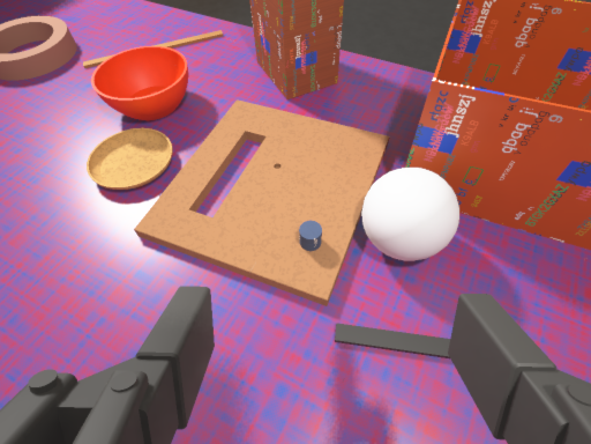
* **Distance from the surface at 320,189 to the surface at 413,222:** 9.9 centimeters
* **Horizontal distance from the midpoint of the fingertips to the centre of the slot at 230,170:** 20.0 centimeters
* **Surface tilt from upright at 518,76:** 0°
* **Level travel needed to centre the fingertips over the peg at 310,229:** 11.0 centimeters
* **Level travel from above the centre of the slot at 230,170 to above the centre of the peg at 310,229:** 10.4 centimeters
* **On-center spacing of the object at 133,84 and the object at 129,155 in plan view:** 9.1 centimeters
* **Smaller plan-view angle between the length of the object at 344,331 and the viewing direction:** 79°
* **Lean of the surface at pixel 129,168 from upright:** 90°
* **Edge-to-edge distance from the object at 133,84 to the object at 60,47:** 11.1 centimeters
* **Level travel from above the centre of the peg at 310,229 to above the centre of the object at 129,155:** 19.2 centimeters
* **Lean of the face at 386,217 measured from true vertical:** 33°
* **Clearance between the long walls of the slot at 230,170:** 2.3 centimeters
